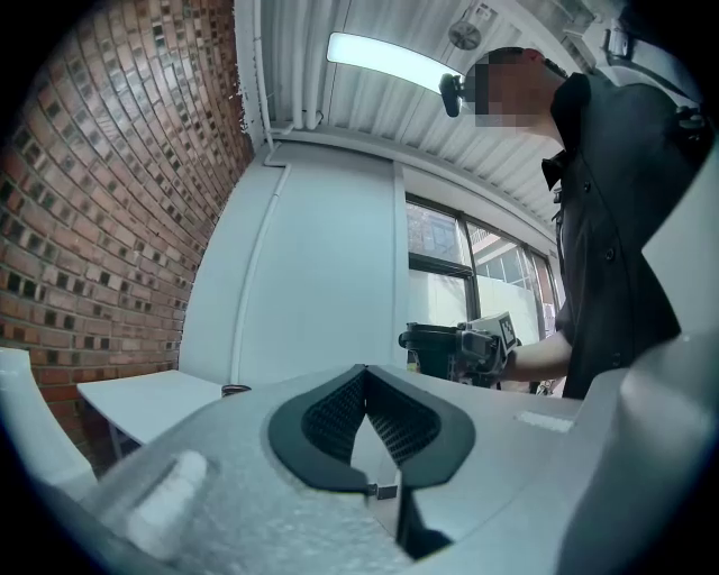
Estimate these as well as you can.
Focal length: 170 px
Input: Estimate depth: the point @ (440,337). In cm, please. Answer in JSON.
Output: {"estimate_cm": 19.6}
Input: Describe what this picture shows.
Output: A wide-angle view past a dark gripper shows a person in a dark buttoned shirt with a device strapped to the head, standing in a room with a brick wall, pale panels and large windows.
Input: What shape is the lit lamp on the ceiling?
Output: The ceiling lamp is a long, narrow strip with rounded corners.
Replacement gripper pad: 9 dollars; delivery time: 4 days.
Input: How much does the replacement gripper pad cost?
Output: The replacement gripper pad costs 9 dollars.
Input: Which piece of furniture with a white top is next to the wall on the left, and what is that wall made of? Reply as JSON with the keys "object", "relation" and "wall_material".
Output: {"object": "table", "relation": "next to", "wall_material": "brick"}
